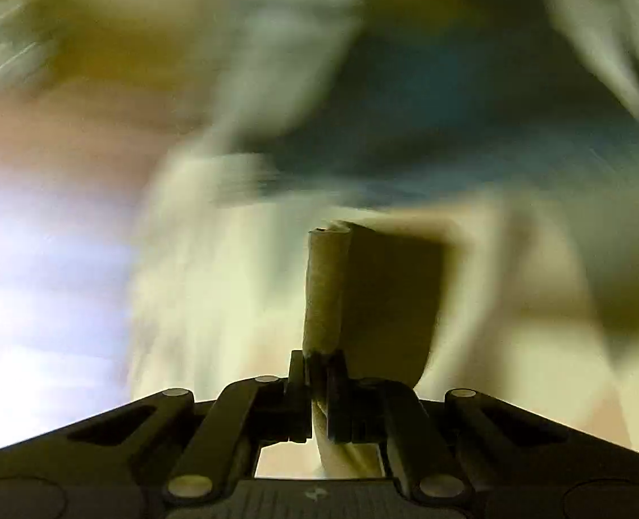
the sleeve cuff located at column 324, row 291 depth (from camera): 0.128 m
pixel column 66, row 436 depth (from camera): 0.065 m
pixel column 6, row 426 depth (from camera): 1.285 m
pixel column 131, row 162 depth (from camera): 1.633 m
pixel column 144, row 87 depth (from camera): 1.641 m
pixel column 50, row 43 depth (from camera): 1.187 m
